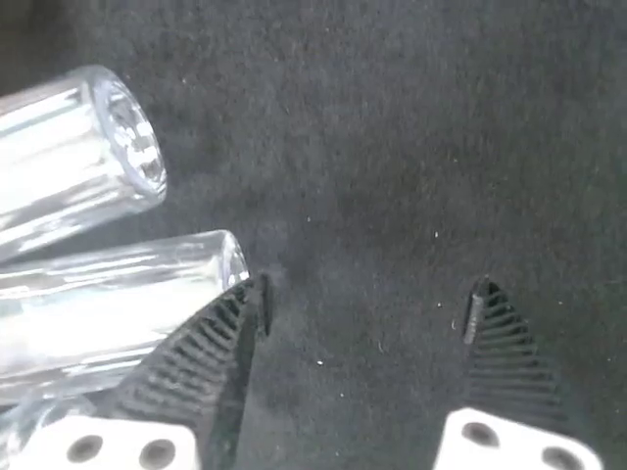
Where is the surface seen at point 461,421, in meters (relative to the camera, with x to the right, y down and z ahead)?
(0.027, 0.033, 0.077)

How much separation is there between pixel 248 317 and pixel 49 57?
113 mm

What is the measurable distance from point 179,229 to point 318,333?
0.204 ft

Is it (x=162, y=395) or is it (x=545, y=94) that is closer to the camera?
(x=162, y=395)

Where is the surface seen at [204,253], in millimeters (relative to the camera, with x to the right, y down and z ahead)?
(-35, 7, 151)

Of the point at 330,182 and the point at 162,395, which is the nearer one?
the point at 162,395

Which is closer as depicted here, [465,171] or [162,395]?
[162,395]

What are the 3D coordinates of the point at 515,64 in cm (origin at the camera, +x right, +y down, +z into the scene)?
(6.9, -5.5, 14.8)

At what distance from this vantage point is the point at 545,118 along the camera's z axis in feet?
0.492

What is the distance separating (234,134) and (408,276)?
7.8 cm

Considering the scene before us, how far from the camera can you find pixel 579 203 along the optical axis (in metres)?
0.154

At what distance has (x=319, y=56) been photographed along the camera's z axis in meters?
0.148

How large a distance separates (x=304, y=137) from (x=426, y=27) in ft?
0.176

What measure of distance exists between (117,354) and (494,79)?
0.506ft

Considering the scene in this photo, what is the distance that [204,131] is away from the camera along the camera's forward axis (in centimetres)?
15.2

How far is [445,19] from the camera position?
0.146 m

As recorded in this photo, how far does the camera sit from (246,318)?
0.110m

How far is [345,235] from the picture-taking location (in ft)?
0.513

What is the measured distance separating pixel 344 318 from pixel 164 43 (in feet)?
0.370

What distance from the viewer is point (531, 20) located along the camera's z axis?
0.146 m

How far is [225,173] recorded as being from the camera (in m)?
0.154
